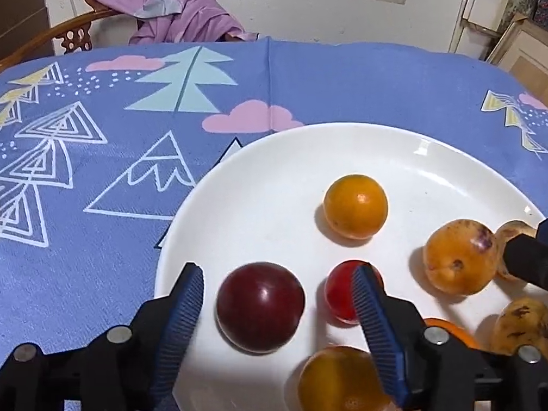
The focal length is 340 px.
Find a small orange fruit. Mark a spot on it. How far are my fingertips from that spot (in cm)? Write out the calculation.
Where the fingertips would meet: at (276, 275), depth ~ 13.1 cm
Small orange fruit: at (355, 206), depth ~ 17.7 cm
Ahead = object depth - fingertip depth = 17.7 - 13.1 = 4.6 cm
Right of the fingertips ~ 4.2 cm
Down from the fingertips ~ -2.5 cm
Total distance = sqrt(ahead**2 + right**2 + down**2) = sqrt(4.6**2 + 4.2**2 + (-2.5)**2) = 6.7 cm
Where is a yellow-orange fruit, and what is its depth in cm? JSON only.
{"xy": [338, 386], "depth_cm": 10.3}
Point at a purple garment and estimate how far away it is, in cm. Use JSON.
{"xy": [168, 9], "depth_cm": 76.5}
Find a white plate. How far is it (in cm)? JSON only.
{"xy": [283, 183], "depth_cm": 21.3}
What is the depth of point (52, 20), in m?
0.941
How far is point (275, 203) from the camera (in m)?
0.205
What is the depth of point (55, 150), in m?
0.236
